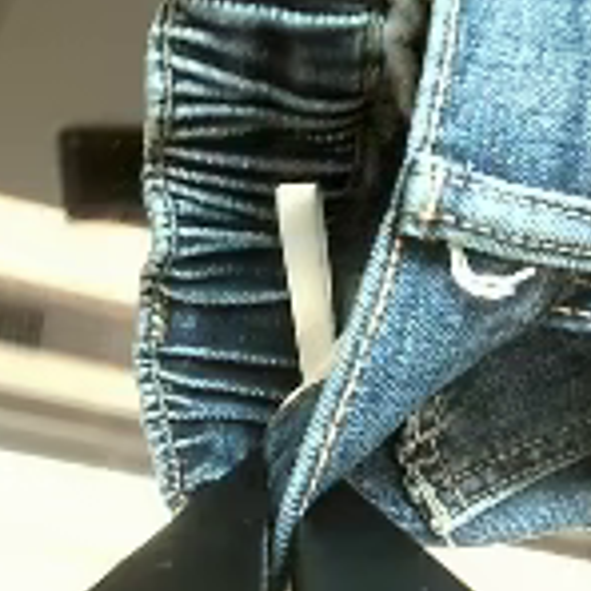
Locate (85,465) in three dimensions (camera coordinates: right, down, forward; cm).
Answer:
(-5.9, 4.8, 26.6)

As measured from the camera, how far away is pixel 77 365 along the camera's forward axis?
25.5cm

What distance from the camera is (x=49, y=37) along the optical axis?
0.740 ft

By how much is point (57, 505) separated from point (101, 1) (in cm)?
13.8

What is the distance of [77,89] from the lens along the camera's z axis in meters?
0.230

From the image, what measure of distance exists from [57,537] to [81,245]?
89 mm

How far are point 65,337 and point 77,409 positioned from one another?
21mm

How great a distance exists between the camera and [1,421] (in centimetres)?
26.0

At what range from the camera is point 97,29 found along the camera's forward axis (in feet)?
0.740

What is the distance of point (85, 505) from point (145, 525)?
18 mm

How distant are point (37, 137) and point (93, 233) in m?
0.027

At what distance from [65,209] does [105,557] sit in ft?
0.343

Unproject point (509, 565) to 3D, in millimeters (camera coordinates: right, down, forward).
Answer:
(64, 81, 289)

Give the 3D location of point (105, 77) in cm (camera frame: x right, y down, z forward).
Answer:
(-4.5, -5.2, 22.9)

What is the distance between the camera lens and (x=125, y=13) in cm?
22.5

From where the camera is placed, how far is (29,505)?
27.0cm

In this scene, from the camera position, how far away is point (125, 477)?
10.56 inches

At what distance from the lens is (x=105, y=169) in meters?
0.237
